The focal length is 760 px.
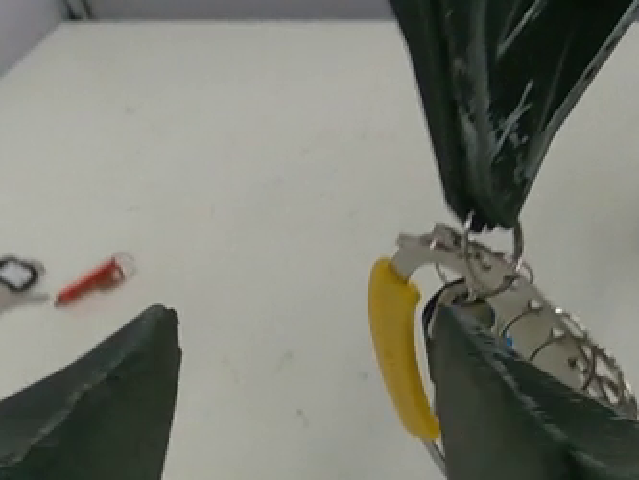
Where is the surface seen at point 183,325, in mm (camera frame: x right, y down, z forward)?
(-88, 55, 485)

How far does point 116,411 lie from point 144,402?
0.66 inches

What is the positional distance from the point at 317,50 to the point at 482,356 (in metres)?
0.628

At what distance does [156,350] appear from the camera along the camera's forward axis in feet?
0.409

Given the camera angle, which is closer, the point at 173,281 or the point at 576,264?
the point at 576,264

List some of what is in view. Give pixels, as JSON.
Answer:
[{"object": "keyring", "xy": [402, 348]}, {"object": "silvery chain", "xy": [547, 327]}, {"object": "small black ring", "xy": [14, 273]}]

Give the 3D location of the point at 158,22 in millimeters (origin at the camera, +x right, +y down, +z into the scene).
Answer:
(-179, -241, 825)

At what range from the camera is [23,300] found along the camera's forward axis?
20.92 inches

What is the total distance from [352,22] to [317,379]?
16.72 inches

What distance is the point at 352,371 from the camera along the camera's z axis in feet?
1.420

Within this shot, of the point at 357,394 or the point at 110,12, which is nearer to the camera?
the point at 357,394

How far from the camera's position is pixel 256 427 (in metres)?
0.418

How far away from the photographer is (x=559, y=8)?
0.180m

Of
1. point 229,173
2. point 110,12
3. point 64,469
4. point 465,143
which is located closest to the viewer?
point 64,469

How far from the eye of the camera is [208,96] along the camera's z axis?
2.249 ft

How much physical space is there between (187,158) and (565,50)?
471mm

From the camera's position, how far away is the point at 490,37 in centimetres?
16.2

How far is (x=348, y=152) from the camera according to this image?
58.4 cm
